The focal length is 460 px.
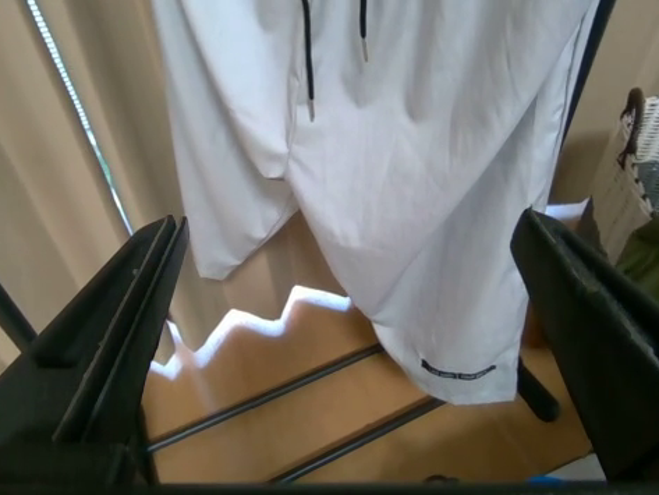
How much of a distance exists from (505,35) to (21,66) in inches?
21.71

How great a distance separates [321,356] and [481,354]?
19.41 inches

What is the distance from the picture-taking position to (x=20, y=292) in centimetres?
75.1

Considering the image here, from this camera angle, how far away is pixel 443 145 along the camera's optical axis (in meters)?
0.40

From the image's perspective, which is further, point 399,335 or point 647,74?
point 647,74

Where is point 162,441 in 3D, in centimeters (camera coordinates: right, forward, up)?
(-32.7, 87.8, -37.8)

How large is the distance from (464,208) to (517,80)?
5.99 inches

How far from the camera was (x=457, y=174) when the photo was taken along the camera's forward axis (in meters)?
0.40

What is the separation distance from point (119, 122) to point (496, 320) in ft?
1.85

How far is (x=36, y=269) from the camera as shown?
75.9cm

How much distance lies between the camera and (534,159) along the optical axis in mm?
388

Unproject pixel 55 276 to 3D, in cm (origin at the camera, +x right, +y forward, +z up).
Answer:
(-49.0, 79.6, -5.2)

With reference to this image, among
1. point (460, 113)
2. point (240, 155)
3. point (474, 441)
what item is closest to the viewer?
point (460, 113)

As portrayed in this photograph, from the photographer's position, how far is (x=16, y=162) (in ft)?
2.15

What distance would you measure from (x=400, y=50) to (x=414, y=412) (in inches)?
29.58

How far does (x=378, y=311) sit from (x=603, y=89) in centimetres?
83.5

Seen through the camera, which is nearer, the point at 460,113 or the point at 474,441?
the point at 460,113

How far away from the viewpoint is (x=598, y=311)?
115mm

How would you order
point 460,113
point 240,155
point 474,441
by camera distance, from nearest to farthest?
point 460,113 < point 240,155 < point 474,441

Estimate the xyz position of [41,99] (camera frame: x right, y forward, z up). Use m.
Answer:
(-0.371, 0.573, 0.190)

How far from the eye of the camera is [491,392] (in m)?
0.67

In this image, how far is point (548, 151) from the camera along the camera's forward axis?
1.264ft

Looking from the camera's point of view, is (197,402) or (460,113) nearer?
(460,113)
